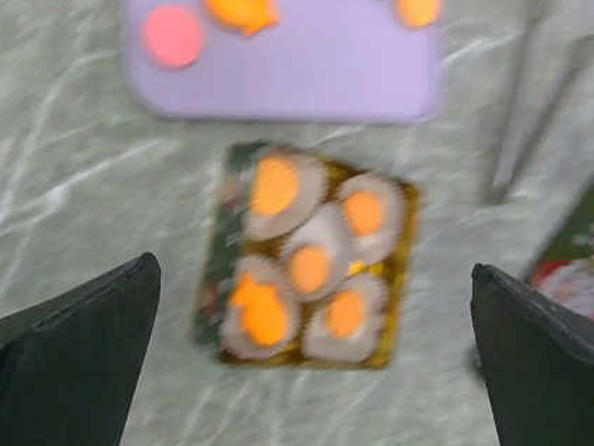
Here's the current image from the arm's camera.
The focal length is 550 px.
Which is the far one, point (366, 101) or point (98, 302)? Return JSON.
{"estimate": "point (366, 101)"}
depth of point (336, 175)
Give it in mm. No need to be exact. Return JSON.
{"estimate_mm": 470}
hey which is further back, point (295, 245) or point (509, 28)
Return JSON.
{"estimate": "point (509, 28)"}
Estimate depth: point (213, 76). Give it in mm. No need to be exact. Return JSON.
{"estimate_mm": 429}
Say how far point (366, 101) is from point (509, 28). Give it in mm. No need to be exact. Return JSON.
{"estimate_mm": 232}
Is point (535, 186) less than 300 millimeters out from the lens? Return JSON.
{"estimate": false}
